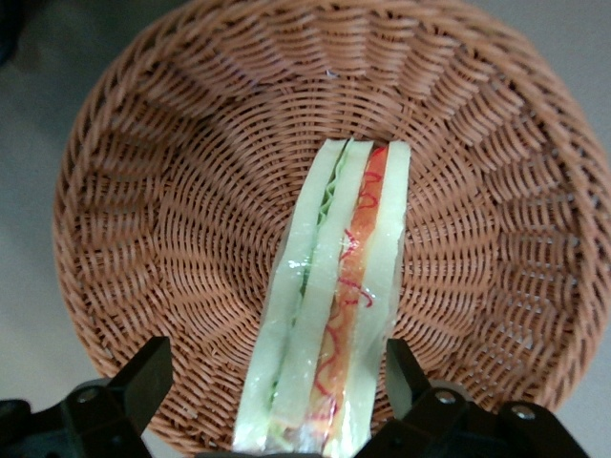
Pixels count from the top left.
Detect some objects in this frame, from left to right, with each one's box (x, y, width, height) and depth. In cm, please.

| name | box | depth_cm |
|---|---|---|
| brown wicker basket | [54, 0, 557, 453] | 23.0 |
| wrapped sandwich | [233, 139, 178, 319] | 14.8 |

